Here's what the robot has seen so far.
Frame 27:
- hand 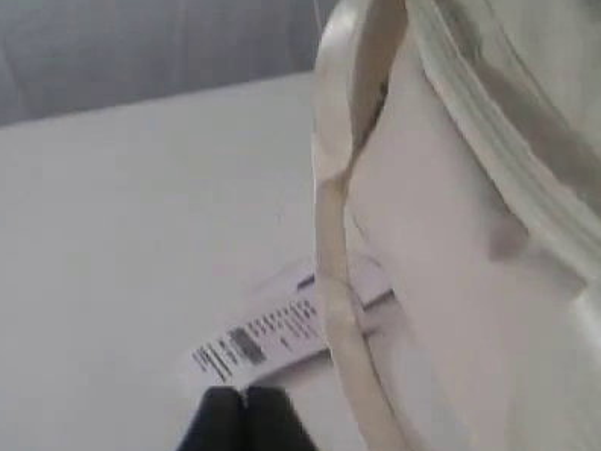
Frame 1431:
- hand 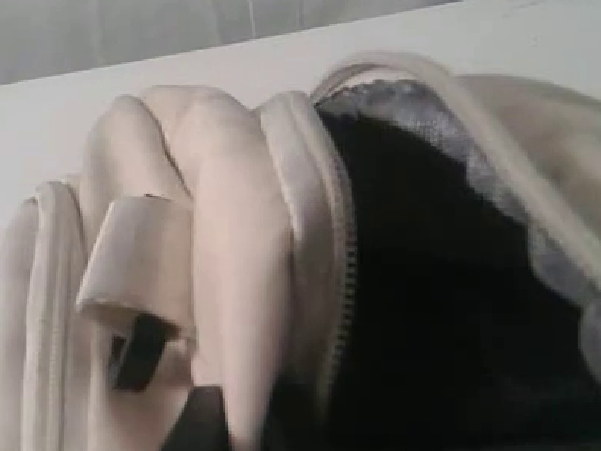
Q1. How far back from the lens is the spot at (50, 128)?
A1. 0.600 metres

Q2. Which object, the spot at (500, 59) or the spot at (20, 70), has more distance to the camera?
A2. The spot at (20, 70)

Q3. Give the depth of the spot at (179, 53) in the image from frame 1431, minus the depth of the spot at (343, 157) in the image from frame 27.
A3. 0.320 metres

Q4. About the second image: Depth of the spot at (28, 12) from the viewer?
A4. 0.677 metres

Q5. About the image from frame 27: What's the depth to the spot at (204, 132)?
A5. 0.627 metres

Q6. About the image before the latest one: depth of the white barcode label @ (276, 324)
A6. 0.390 metres

